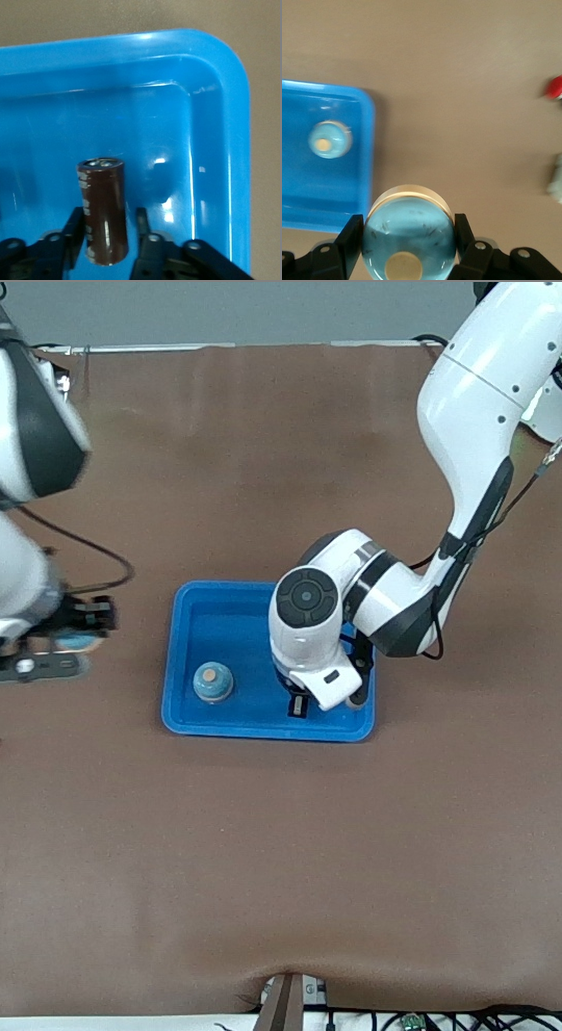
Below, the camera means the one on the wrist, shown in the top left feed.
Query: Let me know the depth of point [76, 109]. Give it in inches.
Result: I'd say 5.8 in.
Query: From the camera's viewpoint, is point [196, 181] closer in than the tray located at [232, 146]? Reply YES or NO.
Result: NO
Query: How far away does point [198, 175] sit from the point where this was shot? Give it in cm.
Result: It's roughly 15.6 cm from the lens.
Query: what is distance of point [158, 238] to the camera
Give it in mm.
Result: Somewhere near 117 mm.
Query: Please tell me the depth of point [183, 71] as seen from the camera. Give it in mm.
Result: Roughly 131 mm from the viewpoint.
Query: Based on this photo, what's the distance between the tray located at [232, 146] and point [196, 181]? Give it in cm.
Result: ~4.1 cm
